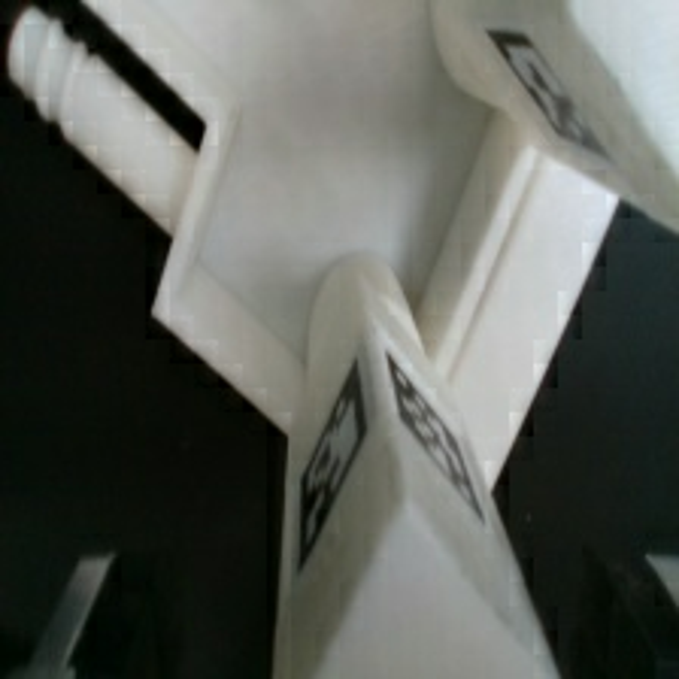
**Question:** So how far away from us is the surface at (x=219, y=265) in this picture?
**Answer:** 14.5 cm.

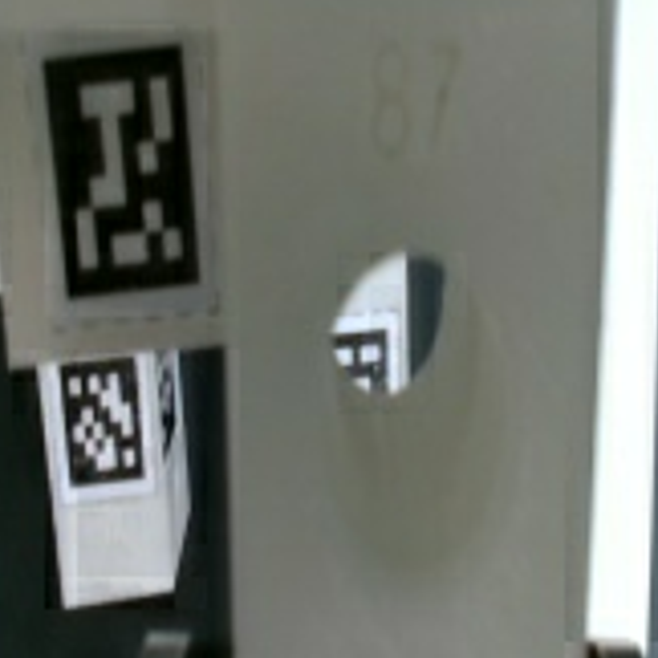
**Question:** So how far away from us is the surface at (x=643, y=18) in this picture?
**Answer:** 15.9 cm.

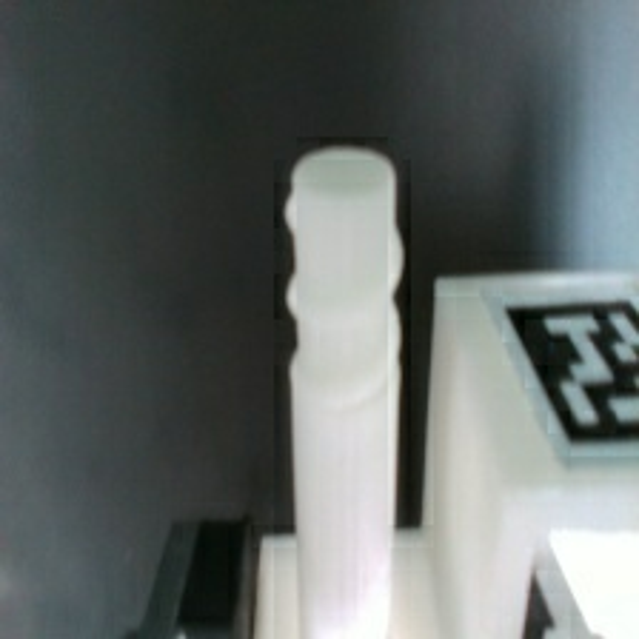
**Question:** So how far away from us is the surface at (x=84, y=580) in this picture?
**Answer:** 13.3 cm.

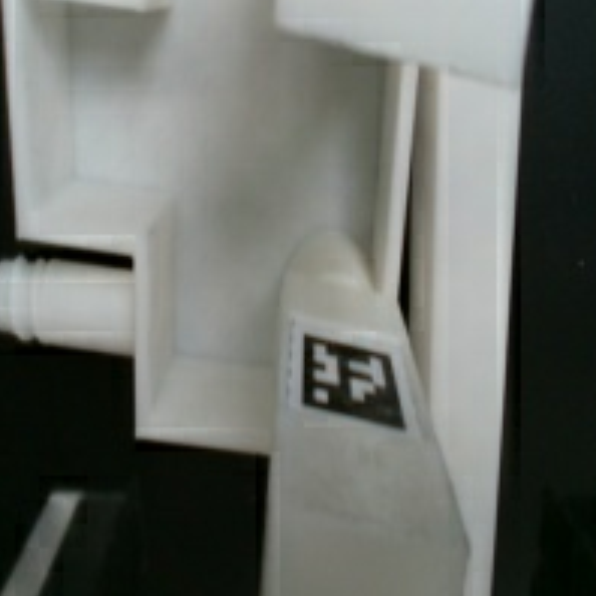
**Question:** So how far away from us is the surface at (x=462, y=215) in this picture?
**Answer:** 12.0 cm.

